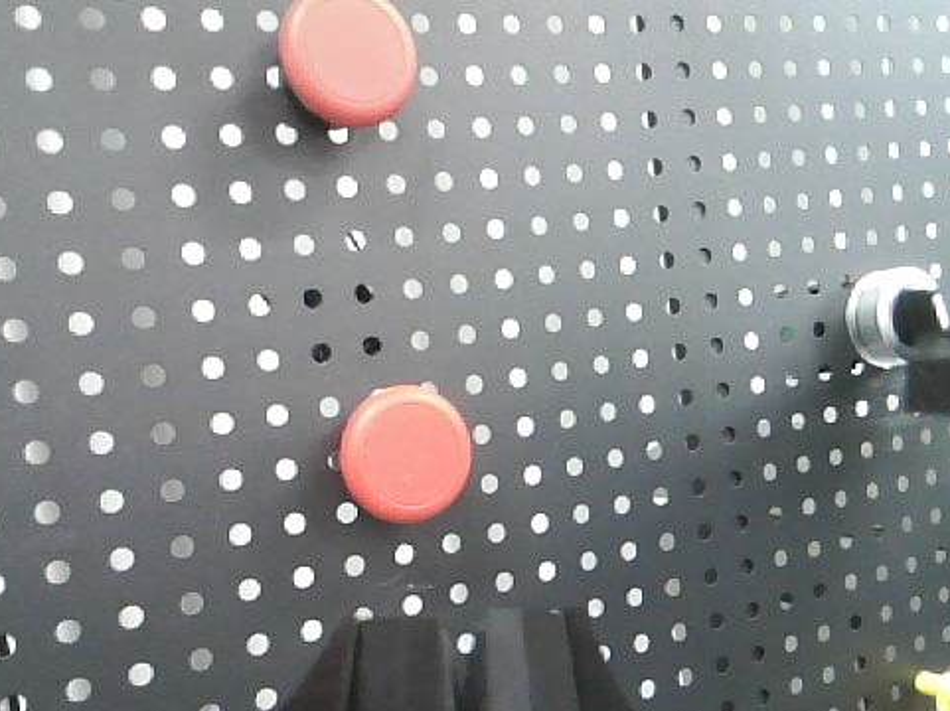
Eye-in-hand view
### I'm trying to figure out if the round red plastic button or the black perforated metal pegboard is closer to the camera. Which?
The round red plastic button

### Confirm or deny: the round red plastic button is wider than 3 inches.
No

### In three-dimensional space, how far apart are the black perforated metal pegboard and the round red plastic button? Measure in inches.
5.7 inches

